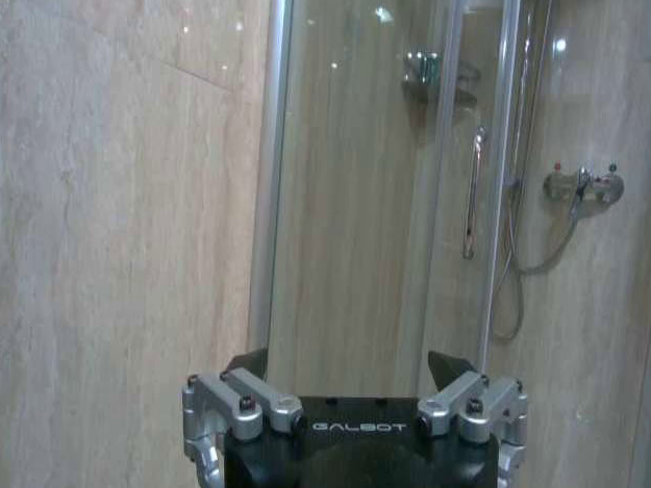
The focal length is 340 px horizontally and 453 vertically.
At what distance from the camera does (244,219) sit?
2.257 ft

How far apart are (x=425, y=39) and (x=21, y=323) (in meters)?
0.639

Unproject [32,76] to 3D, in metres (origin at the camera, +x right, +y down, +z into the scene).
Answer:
(-0.355, -0.153, 0.422)

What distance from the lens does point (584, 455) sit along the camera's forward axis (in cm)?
101.3

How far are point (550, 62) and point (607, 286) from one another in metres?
0.573

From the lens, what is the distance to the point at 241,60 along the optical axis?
0.653 metres

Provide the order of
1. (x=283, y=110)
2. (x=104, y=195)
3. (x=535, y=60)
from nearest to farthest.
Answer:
(x=104, y=195)
(x=283, y=110)
(x=535, y=60)

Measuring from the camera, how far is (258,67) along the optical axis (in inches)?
27.06

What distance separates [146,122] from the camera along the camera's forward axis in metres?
0.528

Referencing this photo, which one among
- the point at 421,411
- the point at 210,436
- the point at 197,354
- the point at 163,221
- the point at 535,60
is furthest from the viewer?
the point at 535,60

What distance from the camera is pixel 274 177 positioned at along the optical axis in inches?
27.49

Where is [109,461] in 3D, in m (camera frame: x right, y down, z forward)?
(-0.330, 0.251, 0.526)

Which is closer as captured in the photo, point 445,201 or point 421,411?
point 421,411

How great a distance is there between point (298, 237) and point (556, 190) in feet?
2.951

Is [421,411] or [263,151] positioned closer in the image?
[421,411]

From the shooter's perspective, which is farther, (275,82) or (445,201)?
(275,82)

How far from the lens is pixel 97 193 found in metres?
0.483

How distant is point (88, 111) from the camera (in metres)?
0.468

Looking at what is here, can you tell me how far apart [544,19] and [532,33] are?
4.2 centimetres

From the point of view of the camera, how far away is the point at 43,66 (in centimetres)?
42.9

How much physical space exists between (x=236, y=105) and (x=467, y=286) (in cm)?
47.8

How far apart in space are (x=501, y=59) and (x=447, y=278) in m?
0.258

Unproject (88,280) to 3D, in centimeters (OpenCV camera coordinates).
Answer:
(-33.2, 3.8, 48.2)
